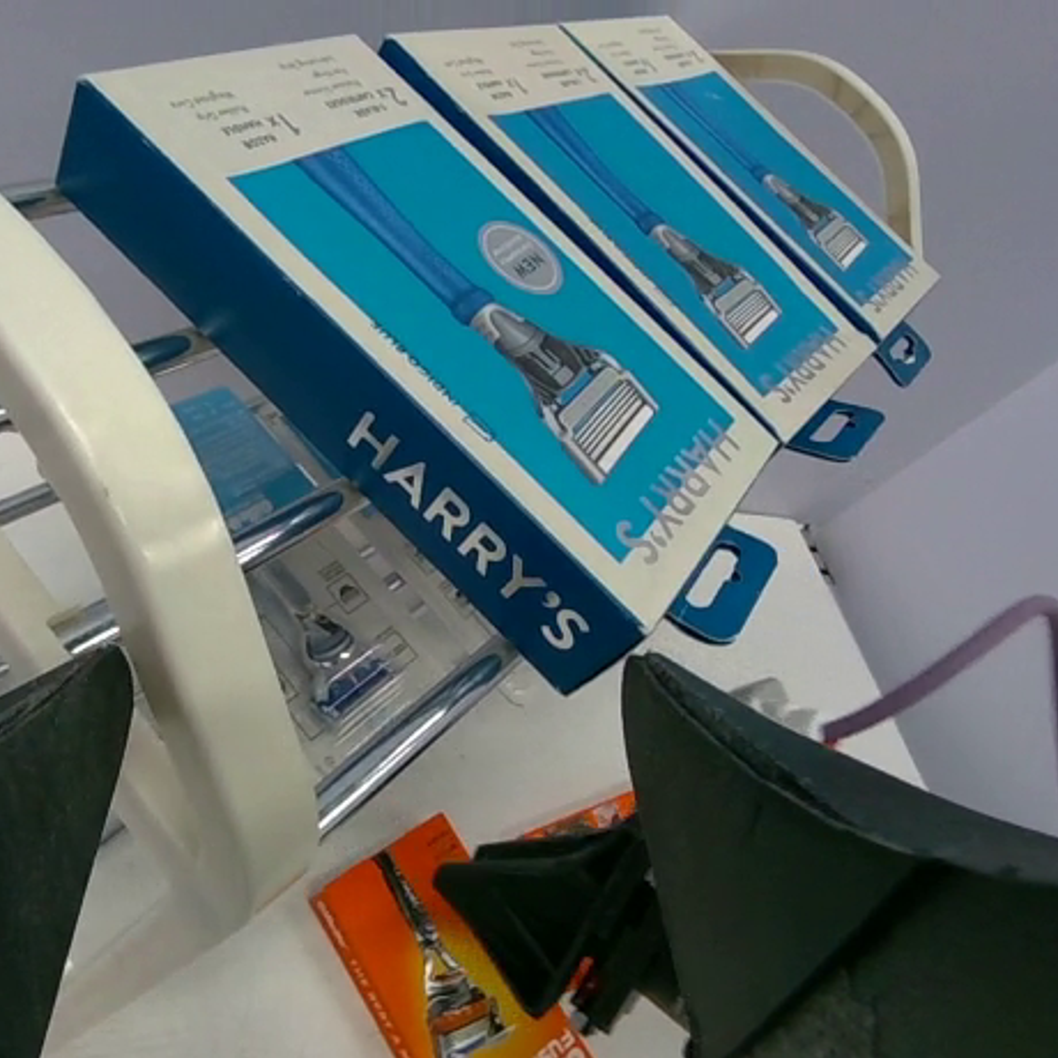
with the orange pack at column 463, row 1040 as reference, is the blue box at column 548, row 447 up or down in the image
Answer: up
What depth direction, closer to the camera or farther from it, takes the blue box at column 548, row 447 to the orange pack?
Answer: farther
